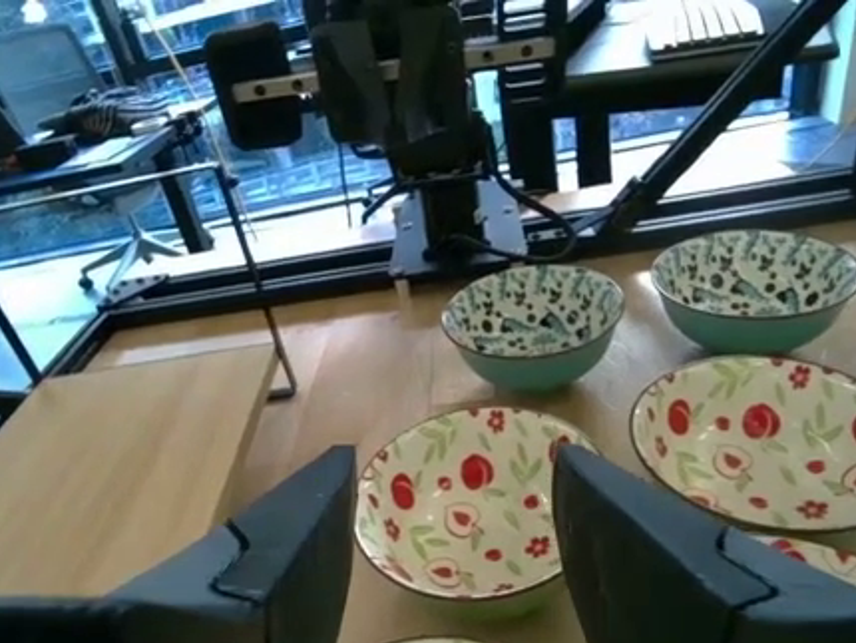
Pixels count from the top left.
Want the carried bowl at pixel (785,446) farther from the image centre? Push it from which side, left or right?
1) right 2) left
2
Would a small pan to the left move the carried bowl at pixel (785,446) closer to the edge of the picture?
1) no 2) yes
2
